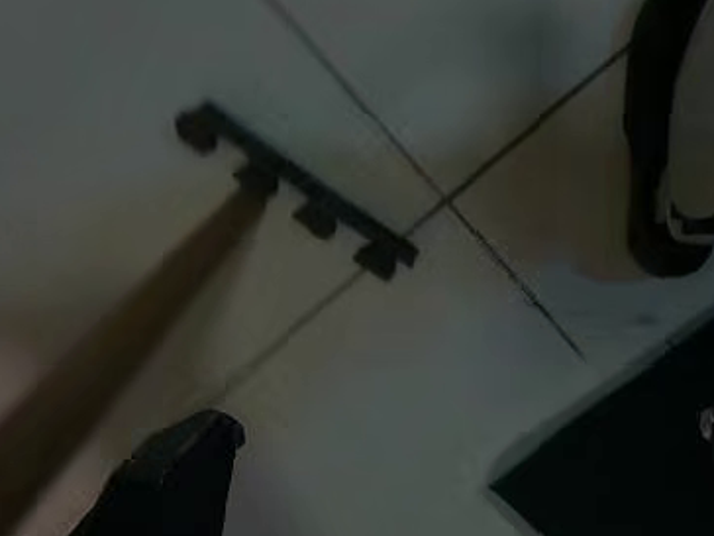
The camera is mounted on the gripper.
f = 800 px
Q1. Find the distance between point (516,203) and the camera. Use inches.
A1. approx. 23.8in

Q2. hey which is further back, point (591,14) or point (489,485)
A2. point (489,485)

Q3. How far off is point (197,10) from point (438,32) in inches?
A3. approx. 6.8in

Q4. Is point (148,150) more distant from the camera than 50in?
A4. no

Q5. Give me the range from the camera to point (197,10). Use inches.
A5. approx. 23.4in

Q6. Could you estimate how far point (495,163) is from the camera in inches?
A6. approx. 23.5in

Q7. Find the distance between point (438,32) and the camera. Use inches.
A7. approx. 22.3in

